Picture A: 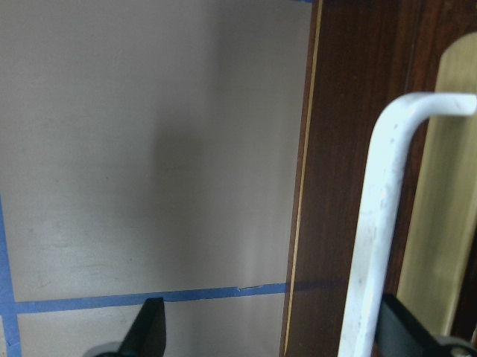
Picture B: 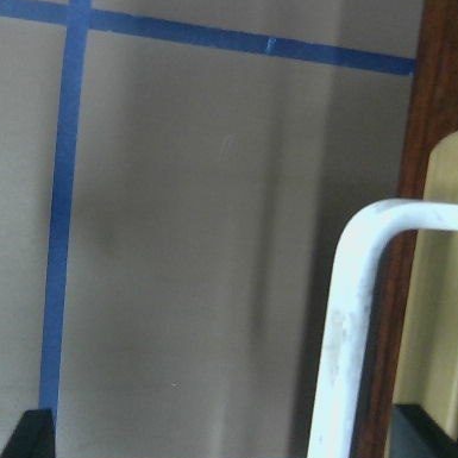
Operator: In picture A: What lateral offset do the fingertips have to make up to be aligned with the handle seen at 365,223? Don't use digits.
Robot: Right four centimetres
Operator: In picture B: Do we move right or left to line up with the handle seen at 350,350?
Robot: Right
